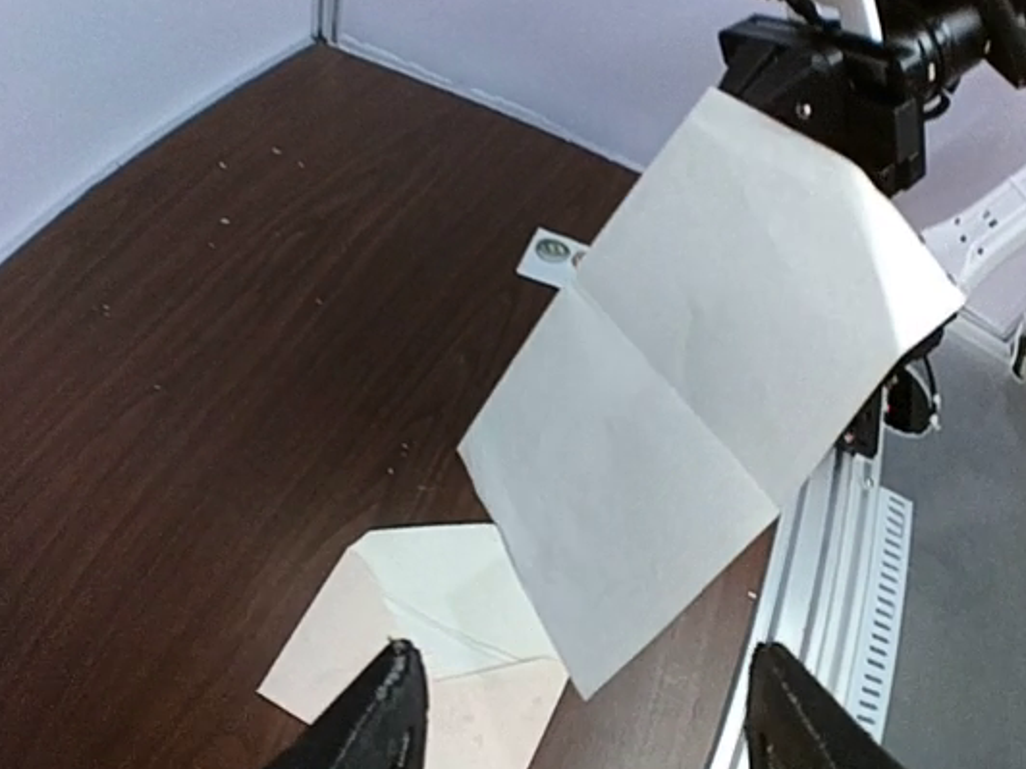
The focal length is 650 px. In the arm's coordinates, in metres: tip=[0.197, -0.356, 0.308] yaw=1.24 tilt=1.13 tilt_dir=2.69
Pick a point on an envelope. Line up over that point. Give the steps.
Envelope: pixel (436, 588)
Going straight down, the gripper lands at: (456, 754)
Gap right in the picture ≈ -0.021 m
Gap up in the picture ≈ 0.105 m
Picture right, in the arm's axes = (cos(yaw), sin(yaw)) = (cos(1.24), sin(1.24)) = (0.325, 0.946)
Picture up, in the arm's axes = (-sin(yaw), cos(yaw)) = (-0.946, 0.325)
Move = gap right · picture right + gap up · picture up = -0.021 · (0.325, 0.946) + 0.105 · (-0.946, 0.325) = (-0.106, 0.014) m
New position = tip + move = (0.197, -0.356) + (-0.106, 0.014) = (0.091, -0.342) m
Length of the move = √((-0.106)² + 0.014²) = 0.107 m
Lined up before the move (within 0.02 m)? 0.107 ≥ 0.02, so no
